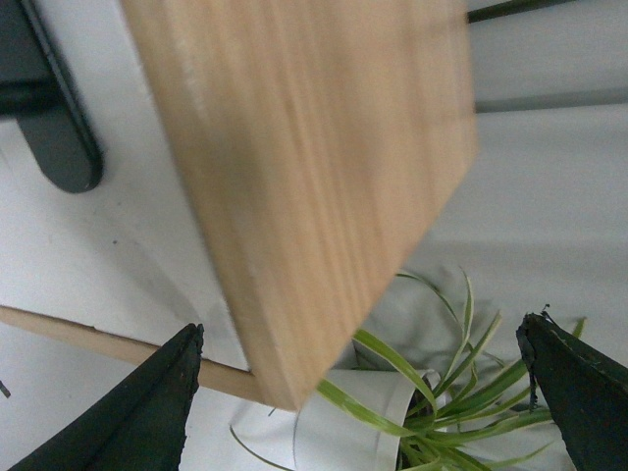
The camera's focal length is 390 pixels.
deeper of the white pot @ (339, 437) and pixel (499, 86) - The white pot @ (339, 437).
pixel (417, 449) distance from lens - 369 millimetres.
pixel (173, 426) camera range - 84 millimetres.
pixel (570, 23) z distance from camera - 263 millimetres.
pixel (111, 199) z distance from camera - 98 millimetres.
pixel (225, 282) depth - 88 millimetres.
